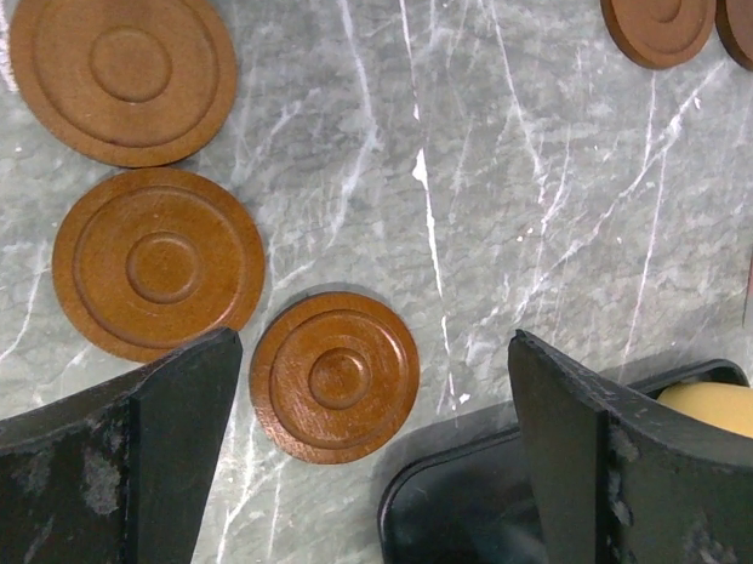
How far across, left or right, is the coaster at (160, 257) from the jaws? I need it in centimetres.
left: 12.5cm
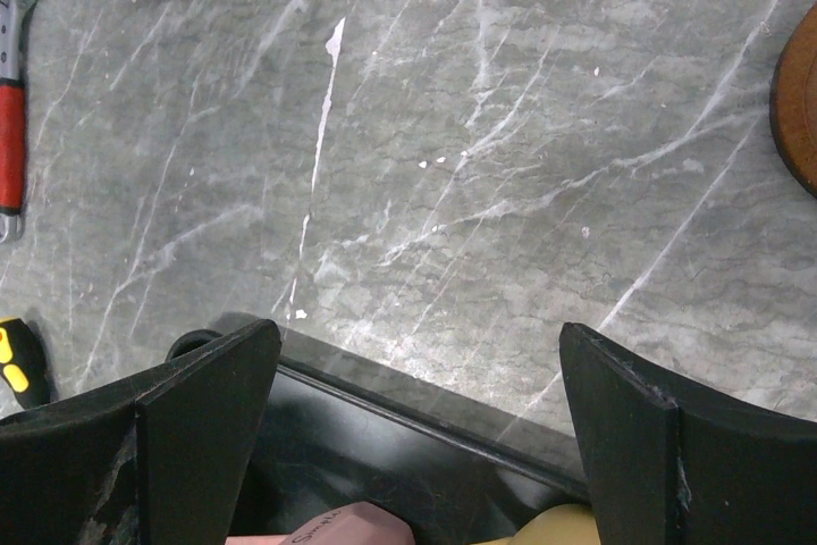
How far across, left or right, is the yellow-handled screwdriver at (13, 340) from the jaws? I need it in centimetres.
left: 34.1cm
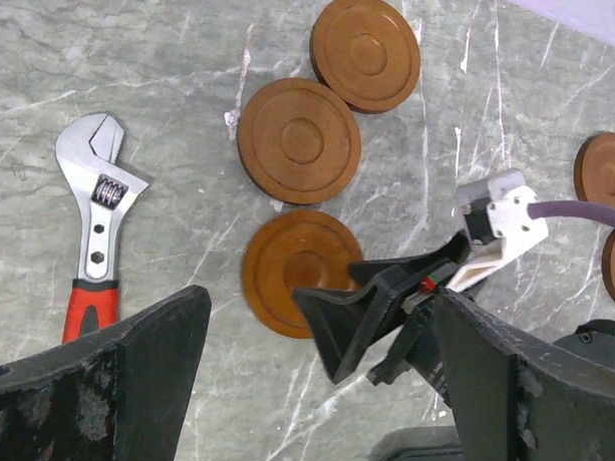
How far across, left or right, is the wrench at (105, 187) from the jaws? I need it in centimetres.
left: 16.4cm
